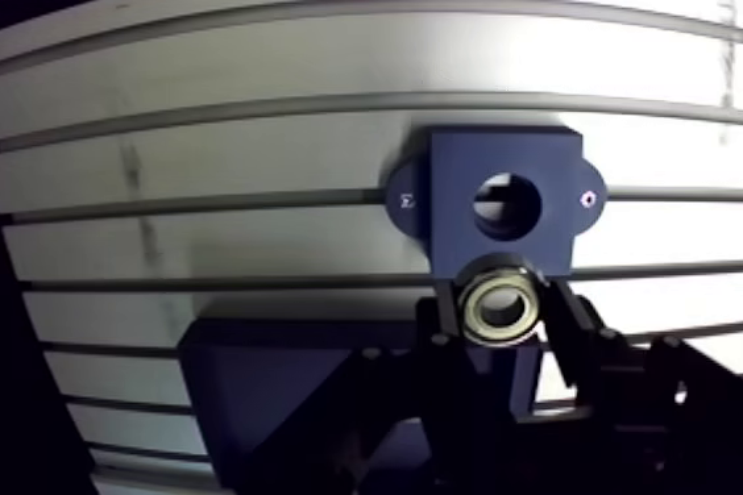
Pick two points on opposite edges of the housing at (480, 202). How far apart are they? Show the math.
Real size ≈ 11.8 cm
Edges: (384, 202), (604, 202)
Size in pixels = 604 - 384 = 220 px
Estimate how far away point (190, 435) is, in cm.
33.1
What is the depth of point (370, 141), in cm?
25.4
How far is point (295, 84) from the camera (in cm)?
24.0
